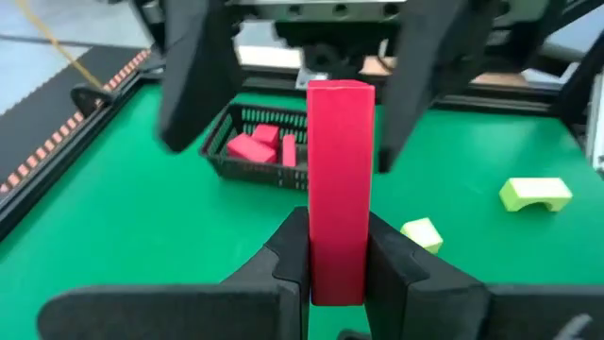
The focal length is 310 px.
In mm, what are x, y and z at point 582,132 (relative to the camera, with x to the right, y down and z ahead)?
(432, -63, 470)

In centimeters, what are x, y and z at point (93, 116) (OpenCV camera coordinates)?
(-31.8, -8.5, 45.7)

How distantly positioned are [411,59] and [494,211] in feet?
1.16

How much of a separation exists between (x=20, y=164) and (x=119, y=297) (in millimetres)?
2070

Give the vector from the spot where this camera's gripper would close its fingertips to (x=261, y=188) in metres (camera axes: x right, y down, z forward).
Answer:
(-0.064, 0.001, 0.281)

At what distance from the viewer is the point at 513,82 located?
1.824 feet

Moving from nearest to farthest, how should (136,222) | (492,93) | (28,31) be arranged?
1. (136,222)
2. (492,93)
3. (28,31)

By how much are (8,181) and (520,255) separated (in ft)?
6.59

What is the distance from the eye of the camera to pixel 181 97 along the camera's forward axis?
10.1cm

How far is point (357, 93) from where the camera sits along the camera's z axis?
0.07 m

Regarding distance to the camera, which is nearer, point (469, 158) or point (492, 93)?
point (469, 158)

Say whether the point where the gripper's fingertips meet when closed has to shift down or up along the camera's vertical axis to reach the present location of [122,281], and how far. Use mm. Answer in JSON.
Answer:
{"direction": "down", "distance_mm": 90}

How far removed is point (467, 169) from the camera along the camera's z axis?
41.8 cm

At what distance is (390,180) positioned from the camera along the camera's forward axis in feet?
1.32

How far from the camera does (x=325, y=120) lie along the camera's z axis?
0.07 m

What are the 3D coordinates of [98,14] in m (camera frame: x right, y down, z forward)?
(-1.970, -1.515, 2.892)

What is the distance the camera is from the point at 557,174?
41.4 centimetres

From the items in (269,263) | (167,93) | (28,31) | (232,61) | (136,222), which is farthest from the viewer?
(28,31)

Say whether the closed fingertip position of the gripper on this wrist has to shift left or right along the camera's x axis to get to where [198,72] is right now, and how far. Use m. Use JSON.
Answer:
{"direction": "left", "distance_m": 0.049}

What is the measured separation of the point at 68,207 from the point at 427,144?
0.48m

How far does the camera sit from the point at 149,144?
441 millimetres

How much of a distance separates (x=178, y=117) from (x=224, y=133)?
1.032 feet

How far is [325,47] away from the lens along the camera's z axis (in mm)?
150

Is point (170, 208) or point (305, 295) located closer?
point (305, 295)

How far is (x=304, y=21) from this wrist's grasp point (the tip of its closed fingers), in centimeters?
9.3

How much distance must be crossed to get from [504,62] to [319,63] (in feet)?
0.28

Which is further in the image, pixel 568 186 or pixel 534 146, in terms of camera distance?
pixel 534 146
